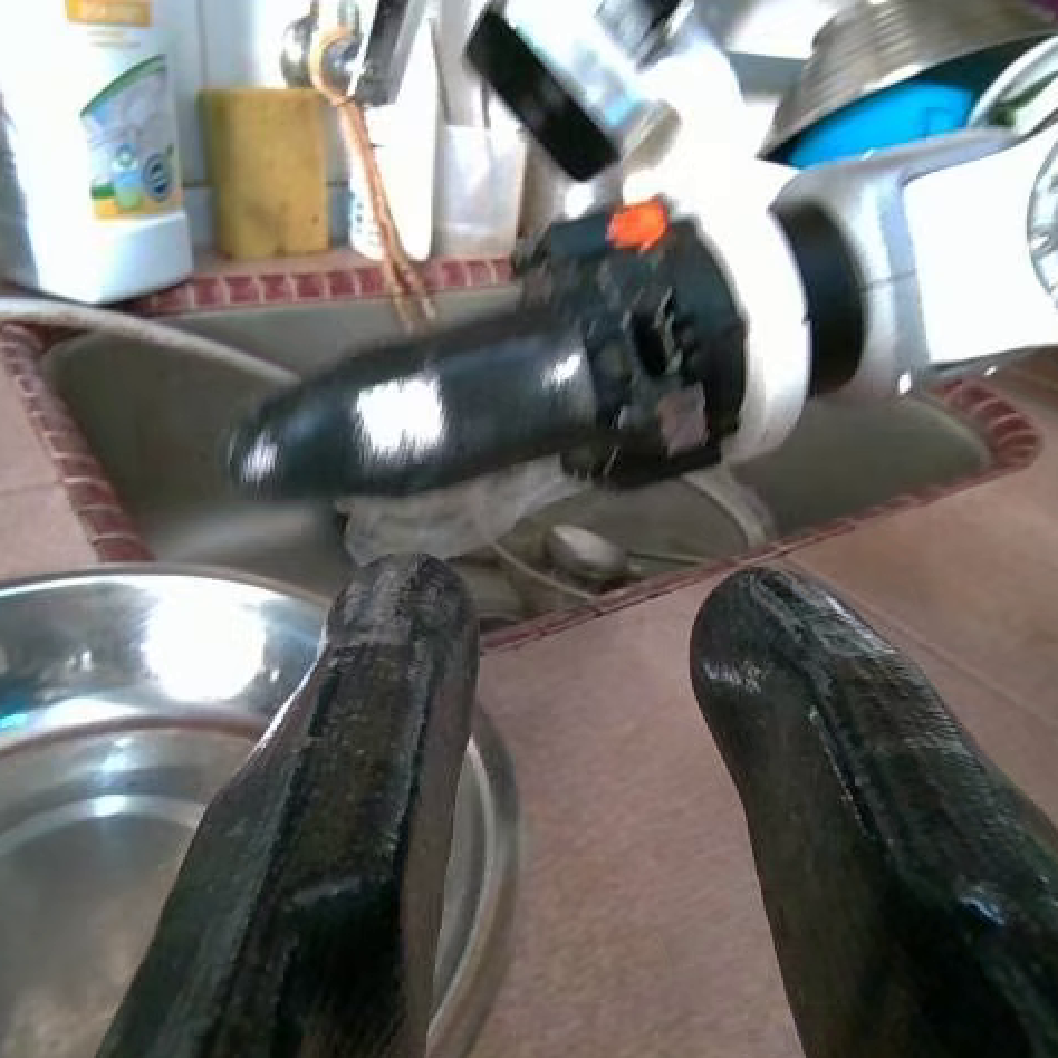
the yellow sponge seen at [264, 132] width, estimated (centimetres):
6.4
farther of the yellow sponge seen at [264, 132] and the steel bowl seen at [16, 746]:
yellow sponge
